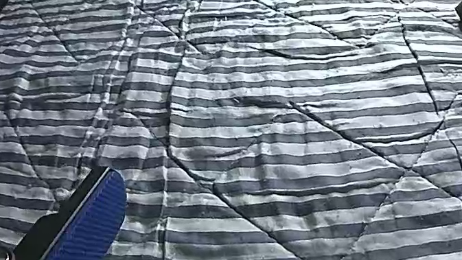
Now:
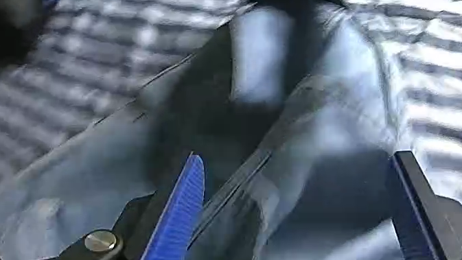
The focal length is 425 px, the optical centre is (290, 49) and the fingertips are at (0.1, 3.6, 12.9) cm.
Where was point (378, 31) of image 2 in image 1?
[191, 55]
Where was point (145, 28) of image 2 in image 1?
[23, 78]
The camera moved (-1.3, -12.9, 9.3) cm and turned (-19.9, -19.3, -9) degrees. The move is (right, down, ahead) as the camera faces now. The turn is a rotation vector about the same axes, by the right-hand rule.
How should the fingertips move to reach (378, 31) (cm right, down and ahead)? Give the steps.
Same point in image 1: (191, 55)
Lens distortion: small
Corrected for the turn = (191, 55) rotated by (19.9, 19.3, 9) degrees = (348, -102)
Disparity in y = -102 - 31 = -133 px
Pixels from centre = -102 - 49 = -151 px
Depth = (focal length * move down - pixels from centre * move ahead) / disparity = (425 * (-12.9) - (-151) * 9.3) / (-133) = (-5482.5 - (-1404.3)) / (-133) = -4078.2 / (-133) = 30.7 cm
Right of the camera = (x - centre x) * depth / focal length = (378 - 290) * 30.7 / 425 = 6.4 cm
Down from the camera = (y - centre y) * depth / focal length = (31 - 49) * 30.7 / 425 = -1.3 cm
From the fingertips = (right, down, depth) - fingertips = (6.4, -1.3, 30.7) - (0.1, 3.6, 12.9) = (6.3, -4.9, 17.8) cm
Between the fingers? no
